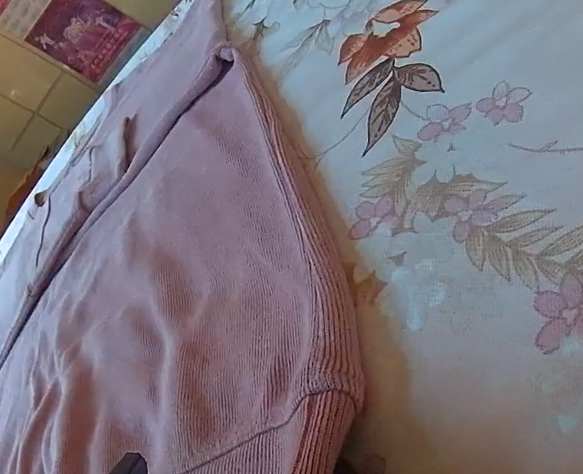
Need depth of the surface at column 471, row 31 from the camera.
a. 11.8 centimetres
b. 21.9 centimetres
b. 21.9 centimetres
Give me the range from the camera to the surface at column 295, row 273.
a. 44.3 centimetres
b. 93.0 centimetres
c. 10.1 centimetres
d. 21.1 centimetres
d. 21.1 centimetres
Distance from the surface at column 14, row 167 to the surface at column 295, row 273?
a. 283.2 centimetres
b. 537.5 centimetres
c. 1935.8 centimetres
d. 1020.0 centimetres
a. 283.2 centimetres
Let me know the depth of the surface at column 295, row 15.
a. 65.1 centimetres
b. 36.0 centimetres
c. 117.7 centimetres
b. 36.0 centimetres
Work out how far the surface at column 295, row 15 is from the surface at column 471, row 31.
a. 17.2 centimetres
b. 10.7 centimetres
a. 17.2 centimetres
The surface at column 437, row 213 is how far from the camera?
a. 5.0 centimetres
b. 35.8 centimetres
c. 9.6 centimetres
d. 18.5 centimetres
d. 18.5 centimetres
